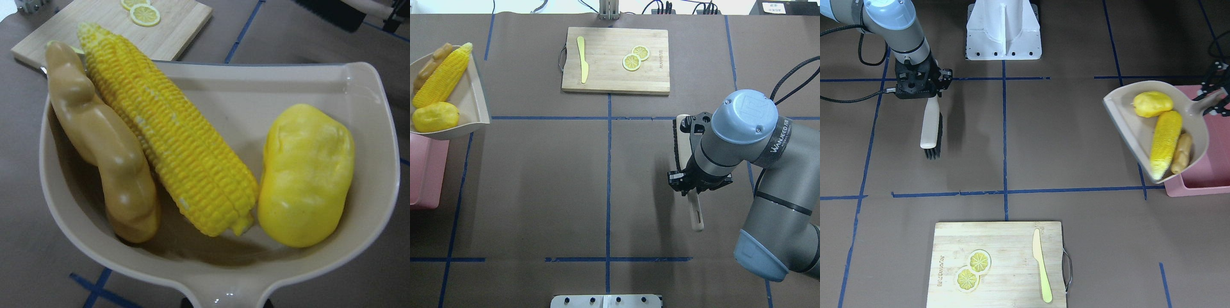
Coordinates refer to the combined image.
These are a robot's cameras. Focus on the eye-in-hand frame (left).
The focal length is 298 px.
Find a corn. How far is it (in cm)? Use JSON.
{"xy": [173, 142], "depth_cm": 17.7}
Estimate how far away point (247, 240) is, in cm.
19.7
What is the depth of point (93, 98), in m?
0.173
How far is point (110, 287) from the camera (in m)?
0.356
